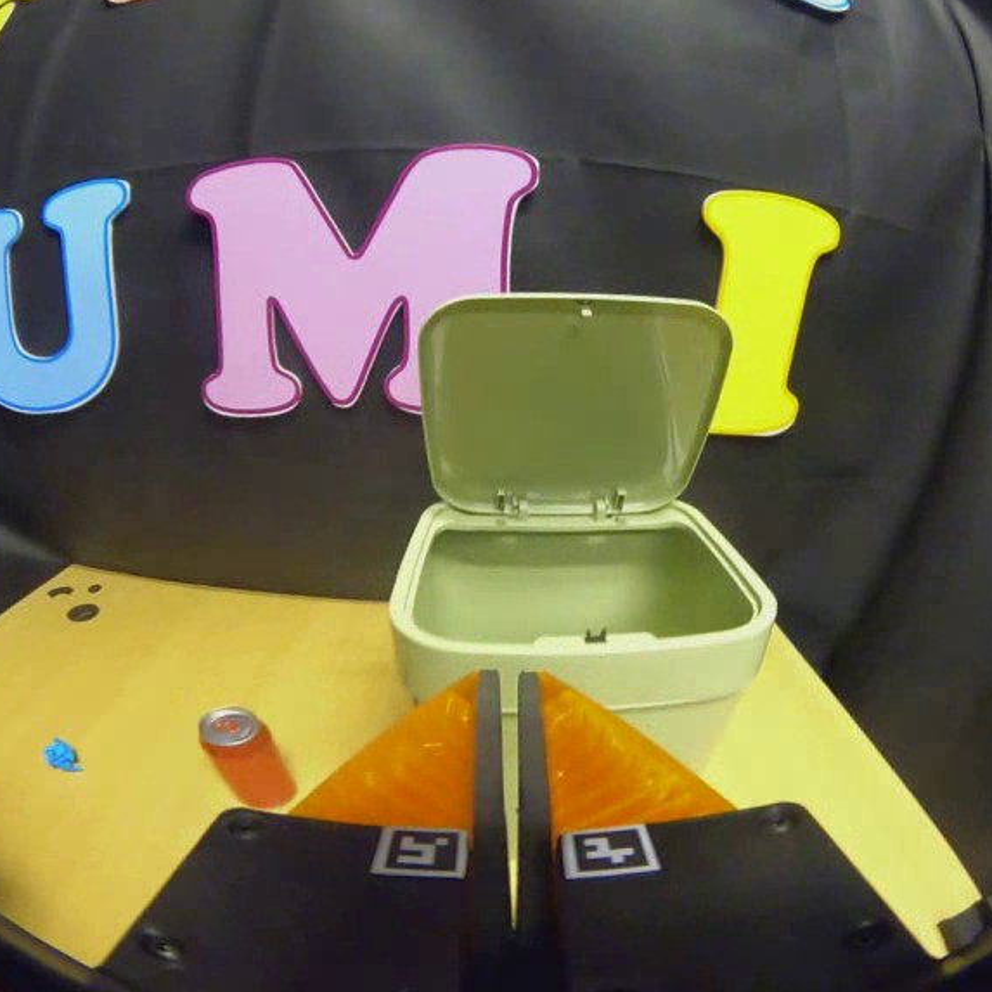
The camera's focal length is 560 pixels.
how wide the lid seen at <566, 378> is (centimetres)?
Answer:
18.8 cm
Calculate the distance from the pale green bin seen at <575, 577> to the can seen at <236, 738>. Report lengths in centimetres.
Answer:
30.3 cm
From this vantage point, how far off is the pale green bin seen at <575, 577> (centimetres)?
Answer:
41.2 cm
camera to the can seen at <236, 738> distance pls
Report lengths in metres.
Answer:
0.329 m
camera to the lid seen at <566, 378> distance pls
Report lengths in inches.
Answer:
13.1 in
